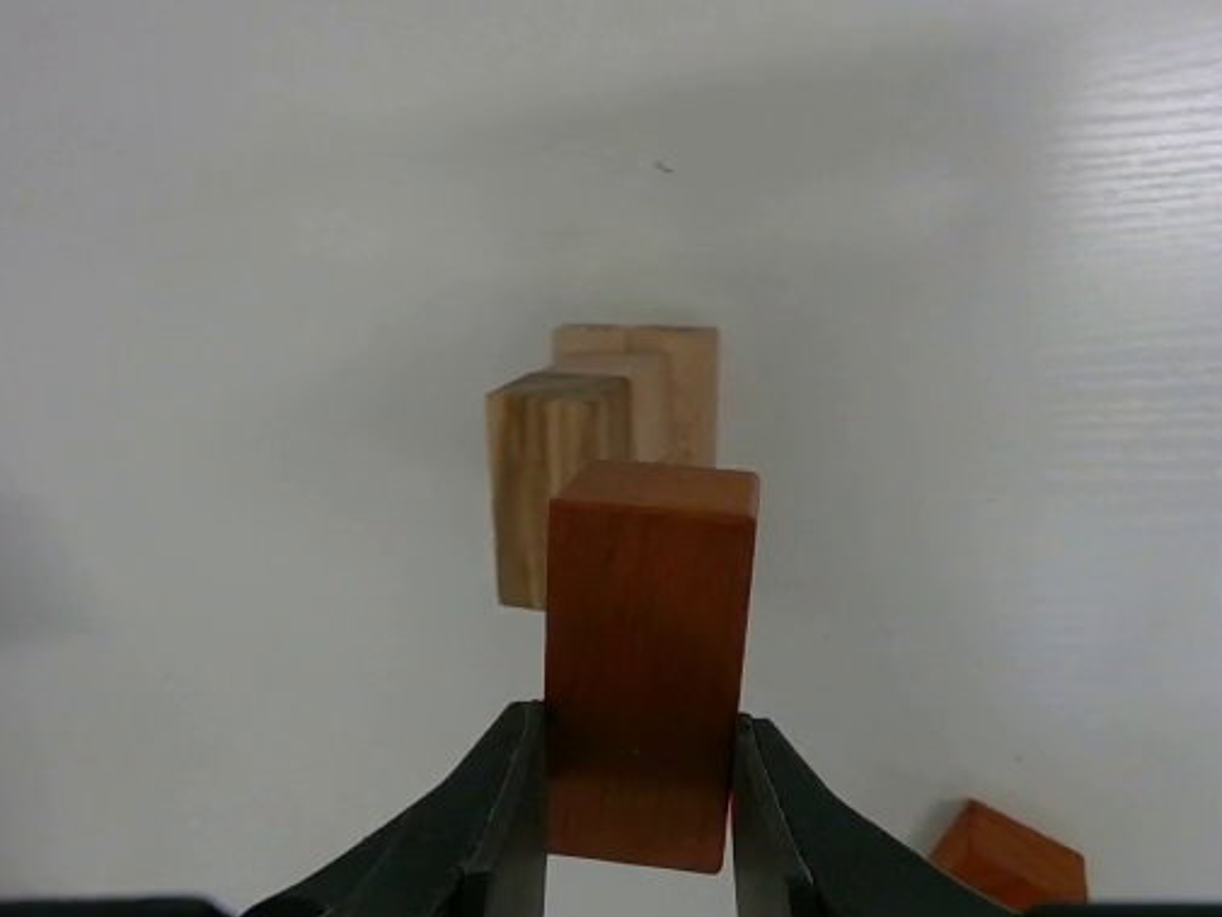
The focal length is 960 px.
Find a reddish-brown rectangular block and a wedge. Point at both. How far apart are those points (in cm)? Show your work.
Reddish-brown rectangular block: pixel (647, 659), depth ≈ 13.7 cm
Wedge: pixel (1007, 857), depth ≈ 30.5 cm
Difference across the image ≈ 13.8 cm
Depth difference = 30.5 - 13.7 = 16.8 cm
Distance = √(difference across the image² + depth difference²) = √(13.8² + 16.8²) = 21.7 cm
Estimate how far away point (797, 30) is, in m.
0.252
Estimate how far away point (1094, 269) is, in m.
0.252
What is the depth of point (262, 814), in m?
0.447
